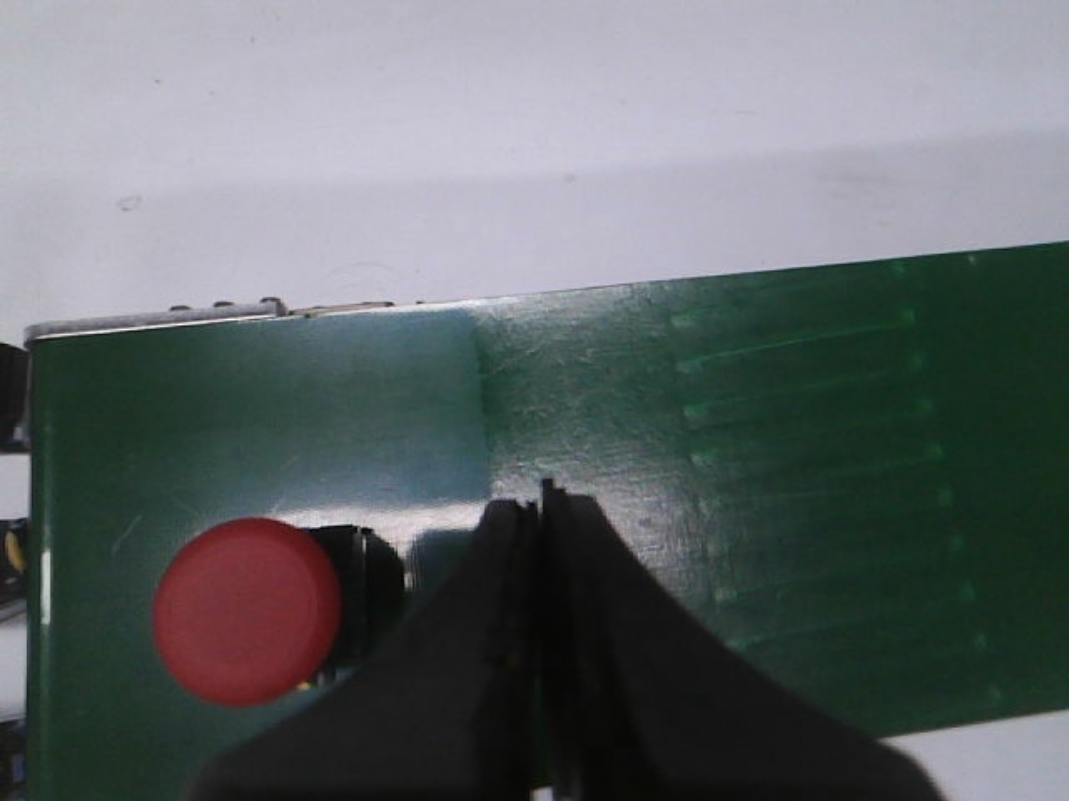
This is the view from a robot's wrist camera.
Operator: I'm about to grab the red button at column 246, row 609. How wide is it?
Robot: 3.5 cm
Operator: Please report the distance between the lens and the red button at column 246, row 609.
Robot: 16.2 cm
